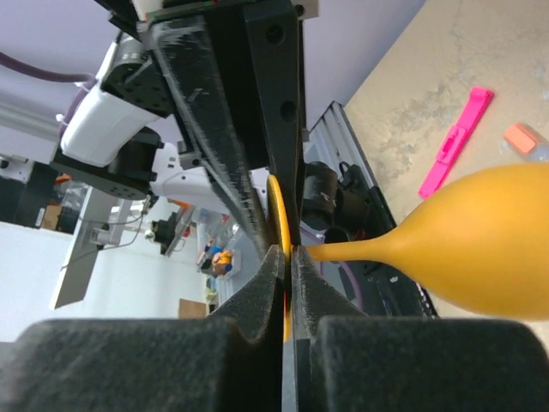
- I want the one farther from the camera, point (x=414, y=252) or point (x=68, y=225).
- Probably point (x=68, y=225).
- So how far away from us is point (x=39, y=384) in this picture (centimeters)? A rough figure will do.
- It's about 3 cm away.
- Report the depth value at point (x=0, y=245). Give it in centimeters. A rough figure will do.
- Roughly 246 cm from the viewpoint.
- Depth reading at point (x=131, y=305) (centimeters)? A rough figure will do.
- It's roughly 260 cm from the lens.
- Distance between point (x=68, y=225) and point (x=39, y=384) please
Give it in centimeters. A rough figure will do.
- roughly 326 cm
